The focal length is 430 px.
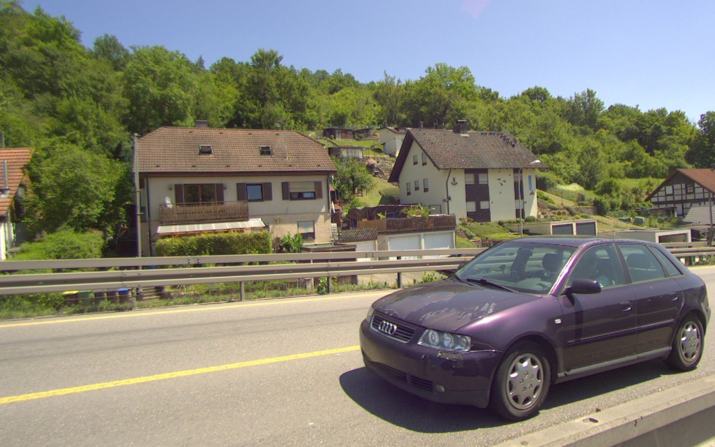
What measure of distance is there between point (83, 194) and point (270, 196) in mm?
11040

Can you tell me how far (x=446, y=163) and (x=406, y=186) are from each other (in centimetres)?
882

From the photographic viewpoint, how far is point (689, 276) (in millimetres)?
4599

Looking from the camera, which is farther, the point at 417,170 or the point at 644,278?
the point at 417,170

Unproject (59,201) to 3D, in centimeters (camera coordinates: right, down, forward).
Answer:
(-1751, -125, 2671)

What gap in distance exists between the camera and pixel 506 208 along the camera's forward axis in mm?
46166

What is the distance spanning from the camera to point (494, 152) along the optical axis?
46589 mm

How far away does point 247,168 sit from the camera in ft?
97.2

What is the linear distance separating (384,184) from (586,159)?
41.0 metres

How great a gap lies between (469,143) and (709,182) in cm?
3825

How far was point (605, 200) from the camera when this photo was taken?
57.4 metres

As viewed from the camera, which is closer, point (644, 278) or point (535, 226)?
point (644, 278)

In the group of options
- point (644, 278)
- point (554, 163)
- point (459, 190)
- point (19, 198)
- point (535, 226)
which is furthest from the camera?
point (554, 163)

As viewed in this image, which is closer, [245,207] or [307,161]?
[245,207]

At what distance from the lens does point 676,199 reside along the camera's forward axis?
60.4 m

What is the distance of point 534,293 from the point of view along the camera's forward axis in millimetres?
4097

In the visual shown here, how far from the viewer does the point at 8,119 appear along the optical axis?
121ft

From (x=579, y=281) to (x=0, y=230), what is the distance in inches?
1279

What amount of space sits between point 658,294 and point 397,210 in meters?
35.9

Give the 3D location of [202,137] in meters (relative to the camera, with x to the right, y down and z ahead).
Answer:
(-11.12, -5.97, 31.99)

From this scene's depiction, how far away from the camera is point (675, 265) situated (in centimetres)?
463

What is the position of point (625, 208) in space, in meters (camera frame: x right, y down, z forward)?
(38.12, -2.00, 59.20)

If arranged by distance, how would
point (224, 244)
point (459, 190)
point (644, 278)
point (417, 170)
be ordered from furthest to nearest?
point (417, 170)
point (459, 190)
point (224, 244)
point (644, 278)
